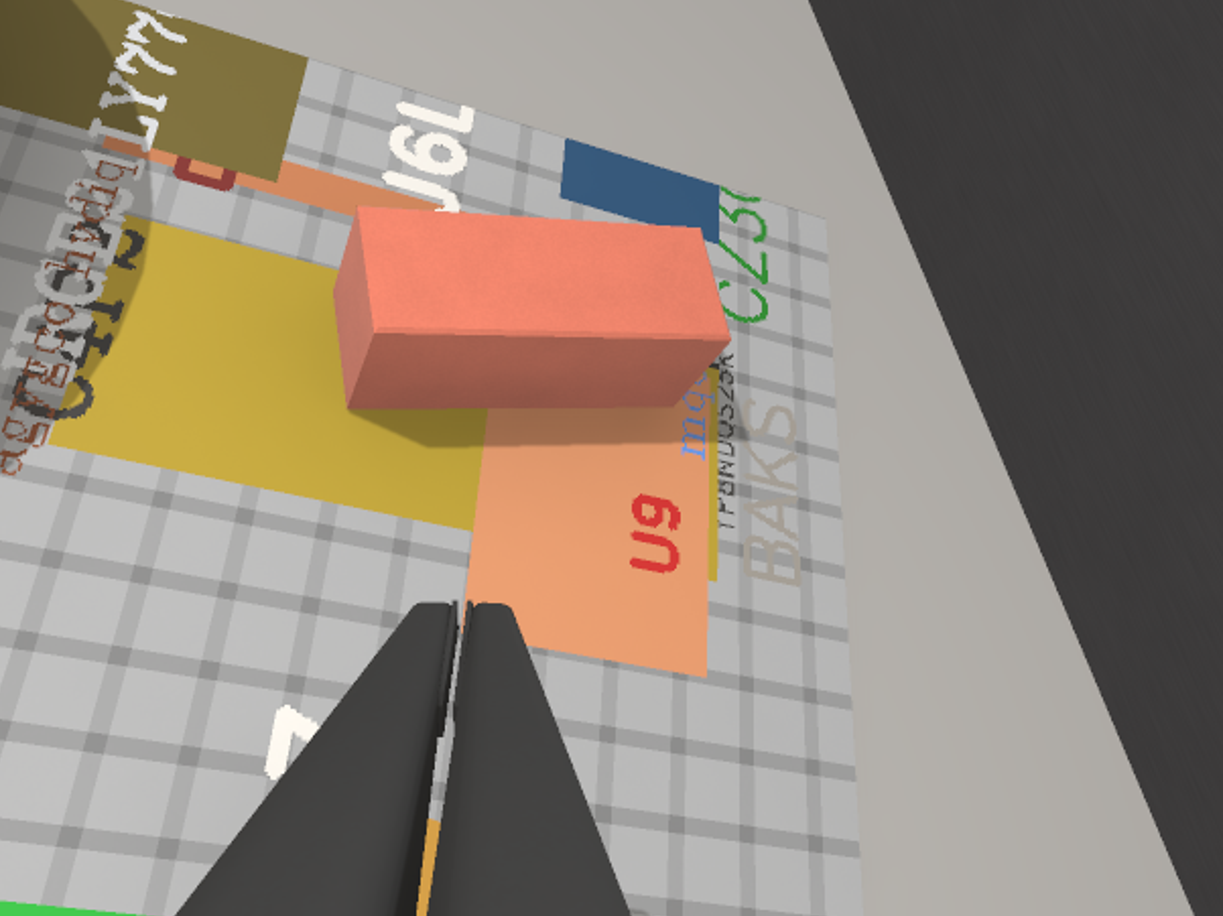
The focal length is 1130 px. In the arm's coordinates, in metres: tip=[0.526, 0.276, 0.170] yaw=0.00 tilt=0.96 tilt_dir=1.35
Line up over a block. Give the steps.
Block: at (523, 311)
Where the gripper would land if it went straight down: (337, 771)
Error right in the picture ≈ 0.024 m
Error up in the picture ≈ 0.092 m
Picture right, in the arm's axes = (cos(yaw), sin(yaw)) = (cos(0.00), sin(0.00)) = (1.000, 0.000)
Picture up, in the arm's axes = (-sin(yaw), cos(yaw)) = (0.000, 1.000)
Move = error right × picture right + error up × picture up = 0.024 × (1.000, 0.000) + 0.092 × (0.000, 1.000) = (0.024, 0.092) m
New position = tip + move = (0.526, 0.276) + (0.024, 0.092) = (0.550, 0.368) m
Distance to move = √(0.024² + 0.092²) = 0.095 m
Lined up to begin with (within 0.02 m)? 0.095 ≥ 0.02, so no
